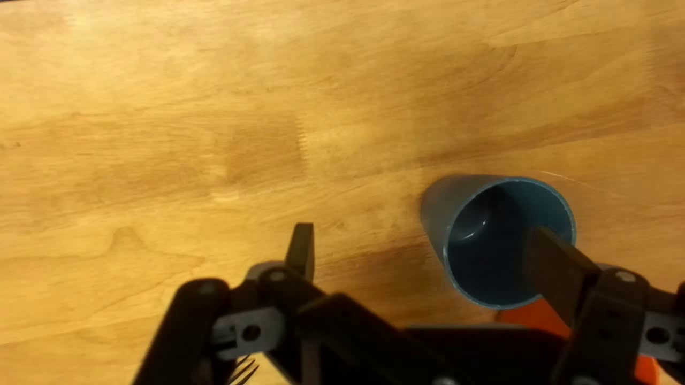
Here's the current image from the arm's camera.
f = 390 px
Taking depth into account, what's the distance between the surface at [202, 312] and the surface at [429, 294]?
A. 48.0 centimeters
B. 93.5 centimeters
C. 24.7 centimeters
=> C
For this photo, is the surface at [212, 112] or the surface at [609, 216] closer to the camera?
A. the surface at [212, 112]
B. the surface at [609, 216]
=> A
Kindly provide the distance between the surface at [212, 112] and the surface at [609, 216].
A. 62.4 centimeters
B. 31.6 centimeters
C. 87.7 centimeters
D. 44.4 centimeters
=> B
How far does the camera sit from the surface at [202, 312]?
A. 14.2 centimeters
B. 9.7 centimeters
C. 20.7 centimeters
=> B
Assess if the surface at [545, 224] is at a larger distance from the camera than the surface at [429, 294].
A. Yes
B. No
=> B
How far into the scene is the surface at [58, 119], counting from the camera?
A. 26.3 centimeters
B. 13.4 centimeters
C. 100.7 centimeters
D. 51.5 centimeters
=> A
